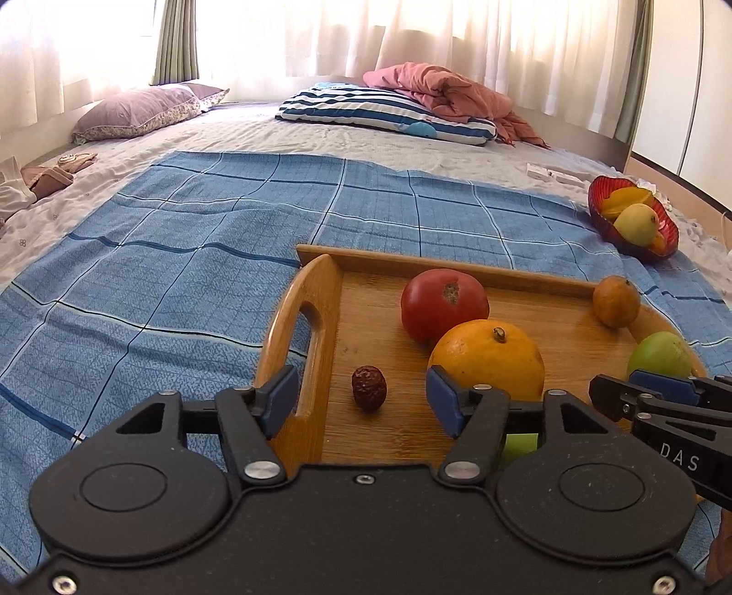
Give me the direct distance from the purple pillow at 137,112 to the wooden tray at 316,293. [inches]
roughly 42.5 in
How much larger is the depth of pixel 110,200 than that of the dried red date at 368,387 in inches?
roughly 7.1 in
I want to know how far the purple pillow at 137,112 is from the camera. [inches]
roughly 32.3 in
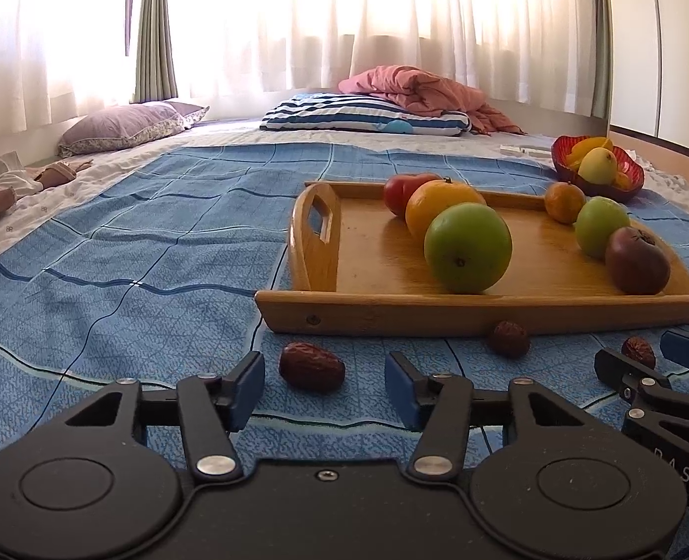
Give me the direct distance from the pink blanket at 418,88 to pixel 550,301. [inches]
roughly 43.3 in
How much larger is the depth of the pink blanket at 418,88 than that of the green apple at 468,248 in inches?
roughly 34.3 in
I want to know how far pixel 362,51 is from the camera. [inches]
roughly 57.1 in
